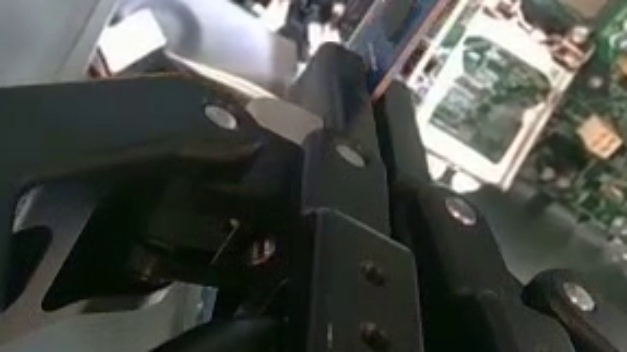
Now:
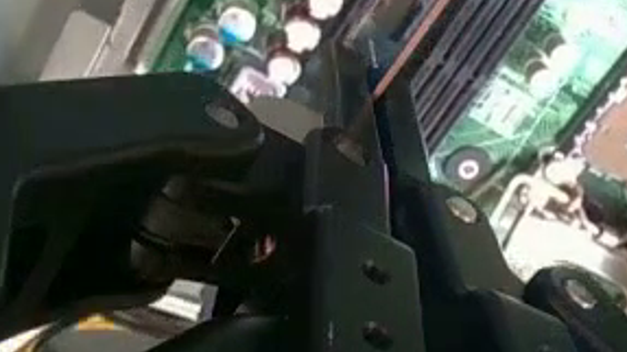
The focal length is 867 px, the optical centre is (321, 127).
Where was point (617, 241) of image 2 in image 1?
[543, 38]
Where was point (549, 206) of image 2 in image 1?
[497, 8]
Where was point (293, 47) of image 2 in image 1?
out of view
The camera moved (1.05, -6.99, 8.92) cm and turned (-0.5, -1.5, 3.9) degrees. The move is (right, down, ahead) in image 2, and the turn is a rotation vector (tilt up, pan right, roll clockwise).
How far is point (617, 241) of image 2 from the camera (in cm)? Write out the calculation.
Same point in image 1: (543, 38)
Lens distortion: small
Corrected for the turn = (543, 38) rotated by (0.5, 1.5, -3.9) degrees = (561, 14)
Shift in y = 14 - 241 = -227 px
Pixels from centre = 14 - 127 = -113 px
Depth = (focal length · move down - pixels from centre · move ahead) / shift = (867 · (-6.99) - (-113) · 8.92) / (-227) = (-6060.33 - (-1007.96)) / (-227) = -5052.37 / (-227) = 22.3 cm
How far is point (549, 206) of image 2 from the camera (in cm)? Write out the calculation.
Same point in image 1: (497, 8)
Lens distortion: small
Corrected for the turn = (497, 8) rotated by (0.5, 1.5, -3.9) degrees = (512, -13)
Shift in y = -13 - 206 = -219 px
Pixels from centre = -13 - 127 = -140 px
Depth = (focal length · move down - pixels from centre · move ahead) / shift = (867 · (-6.99) - (-140) · 8.92) / (-219) = (-6060.33 - (-1248.8)) / (-219) = -4811.53 / (-219) = 22.0 cm
